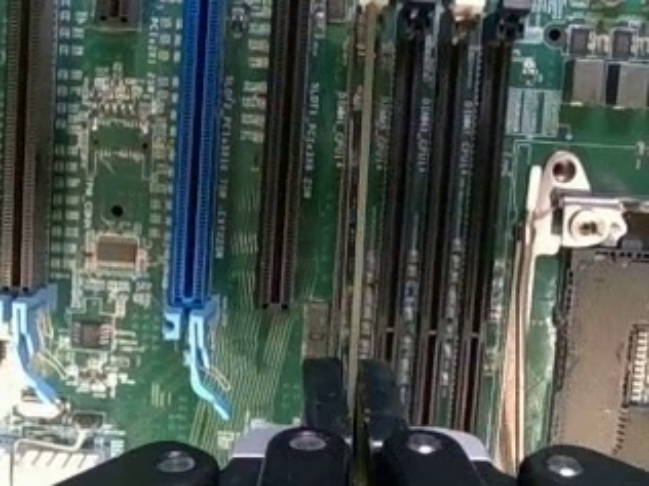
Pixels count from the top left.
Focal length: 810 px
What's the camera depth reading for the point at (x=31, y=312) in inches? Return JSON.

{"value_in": 7.3}

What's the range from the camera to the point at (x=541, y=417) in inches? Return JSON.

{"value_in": 8.2}

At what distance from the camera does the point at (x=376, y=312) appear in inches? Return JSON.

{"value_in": 7.9}

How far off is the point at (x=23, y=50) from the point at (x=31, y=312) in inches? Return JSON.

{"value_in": 2.4}

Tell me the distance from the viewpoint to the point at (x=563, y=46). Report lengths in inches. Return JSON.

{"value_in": 7.5}

